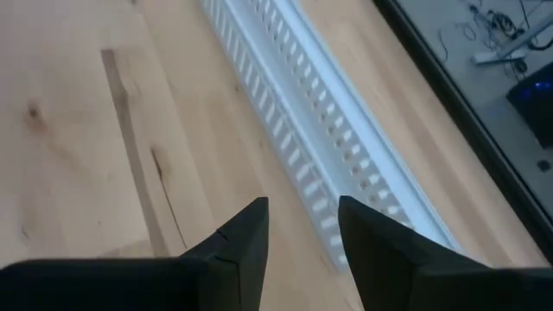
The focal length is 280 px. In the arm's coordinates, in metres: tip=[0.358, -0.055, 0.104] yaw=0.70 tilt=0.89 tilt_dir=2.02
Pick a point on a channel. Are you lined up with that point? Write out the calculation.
Channel: pixel (320, 137)
Where the gripper would land if it went straight down: (248, 252)
Error right in the image ≈ 0.062 m
Error up in the image ≈ 0.106 m
Image right, in the arm's axes = (cos(yaw), sin(yaw)) = (cos(0.70), sin(0.70)) = (0.765, 0.644)
Image up, in the arm's axes = (-sin(yaw), cos(yaw)) = (-0.644, 0.765)
Move = error right × image right + error up × image up = 0.062 × (0.765, 0.644) + 0.106 × (-0.644, 0.765) = (-0.021, 0.121) m
New position = tip + move = (0.358, -0.055) + (-0.021, 0.121) = (0.337, 0.066) m
Length of the move = √((-0.021)² + 0.121²) = 0.123 m
Lined up (within 0.02 m)? 0.123 ≥ 0.02, so no
